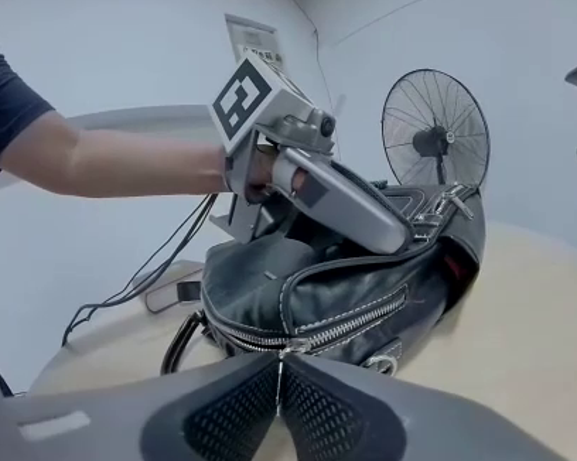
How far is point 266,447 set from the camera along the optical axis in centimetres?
11.0

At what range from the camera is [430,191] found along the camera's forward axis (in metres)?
0.21

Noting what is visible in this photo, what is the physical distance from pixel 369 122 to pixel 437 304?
1.63m

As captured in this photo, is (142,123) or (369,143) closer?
(142,123)

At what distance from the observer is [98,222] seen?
733mm

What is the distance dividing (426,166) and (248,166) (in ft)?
4.15

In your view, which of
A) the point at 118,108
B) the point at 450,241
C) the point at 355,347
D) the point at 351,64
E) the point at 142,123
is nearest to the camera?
the point at 355,347

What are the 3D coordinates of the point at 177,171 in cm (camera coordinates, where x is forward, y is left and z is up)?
(20.5, 11.5, 6.3)

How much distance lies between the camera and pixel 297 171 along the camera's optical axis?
6.10 inches

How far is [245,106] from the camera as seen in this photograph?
157 millimetres

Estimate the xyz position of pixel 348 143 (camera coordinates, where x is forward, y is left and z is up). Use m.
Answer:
(1.575, -0.461, 0.673)

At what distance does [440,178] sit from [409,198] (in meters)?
1.13

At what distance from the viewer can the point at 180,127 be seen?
39.17 inches

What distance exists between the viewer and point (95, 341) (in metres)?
0.30

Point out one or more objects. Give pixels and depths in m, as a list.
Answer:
- zipper (323,328): 0.126 m

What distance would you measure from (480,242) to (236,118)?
241 millimetres

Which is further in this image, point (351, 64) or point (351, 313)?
point (351, 64)

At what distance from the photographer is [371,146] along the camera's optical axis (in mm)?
1477
